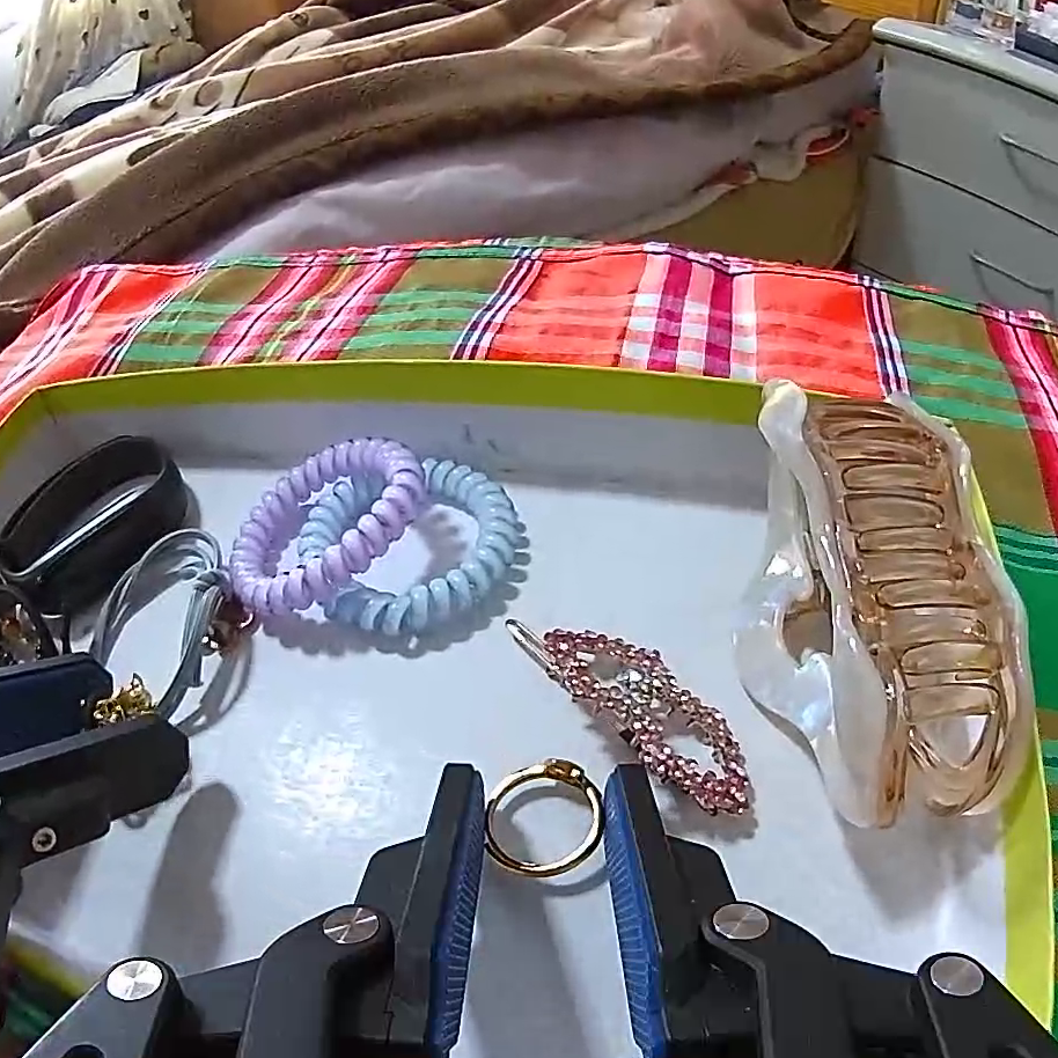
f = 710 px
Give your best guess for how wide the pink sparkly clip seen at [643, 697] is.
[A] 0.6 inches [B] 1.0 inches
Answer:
A
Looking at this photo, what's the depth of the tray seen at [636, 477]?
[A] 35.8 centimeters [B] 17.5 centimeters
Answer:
B
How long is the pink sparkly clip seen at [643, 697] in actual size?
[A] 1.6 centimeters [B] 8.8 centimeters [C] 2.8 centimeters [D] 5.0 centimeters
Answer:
D
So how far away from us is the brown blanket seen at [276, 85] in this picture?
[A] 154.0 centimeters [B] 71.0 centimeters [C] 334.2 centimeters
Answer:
B
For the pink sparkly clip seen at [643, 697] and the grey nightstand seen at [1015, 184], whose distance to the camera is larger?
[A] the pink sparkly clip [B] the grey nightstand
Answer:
B
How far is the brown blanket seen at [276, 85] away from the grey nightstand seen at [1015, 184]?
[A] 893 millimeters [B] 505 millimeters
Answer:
A
